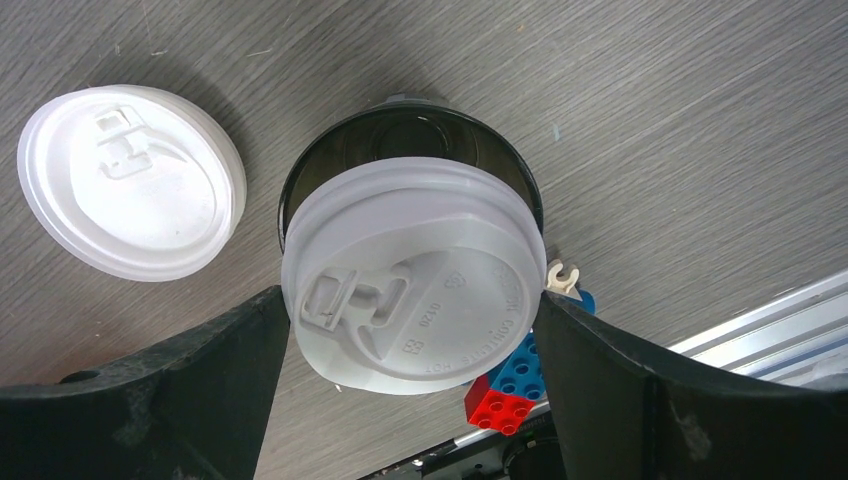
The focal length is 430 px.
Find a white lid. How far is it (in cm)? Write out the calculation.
Pixel: (413, 257)
Endpoints: (282, 276), (543, 276)
Size in the image = 543 - 282 = 261 px
True size ≈ 8.2 cm
Depth = focal length * true size / size in the image = 430 * 8.2 / 261 = 13.5 cm
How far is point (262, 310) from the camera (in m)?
0.123
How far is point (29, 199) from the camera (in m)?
0.195
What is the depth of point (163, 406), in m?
0.075
